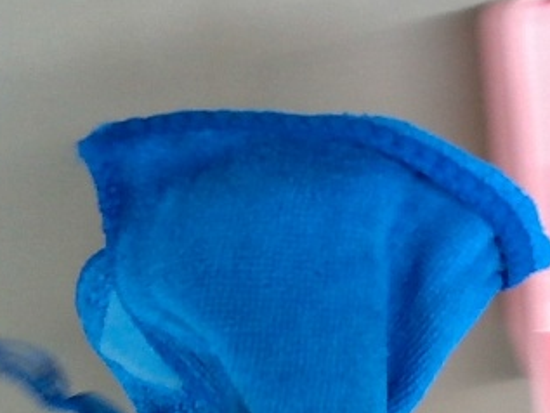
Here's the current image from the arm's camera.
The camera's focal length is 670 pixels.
> How much farther into the scene does the spot at pixel (x=488, y=16) lie than the spot at pixel (x=453, y=226)? Reply in plain English.
The gap is 19.9 centimeters.
> Quick check: how far is the spot at pixel (x=6, y=231) from the spot at pixel (x=453, y=226)? Reply in plain English.
33.6 centimeters or so.
> Check: the spot at pixel (x=6, y=231) nearer than 70 centimeters to camera?
yes
> Please report the distance between the lens and the spot at pixel (x=304, y=302). Reply in plain English.
It's roughly 15.1 centimeters from the lens.
> Note to self: check how much farther the spot at pixel (x=325, y=30) is from the camera than the spot at pixel (x=457, y=325). Reply in plain English.
My estimate is 21.6 centimeters.
> the camera and the spot at pixel (x=462, y=129) more than 25 centimeters apart?
yes
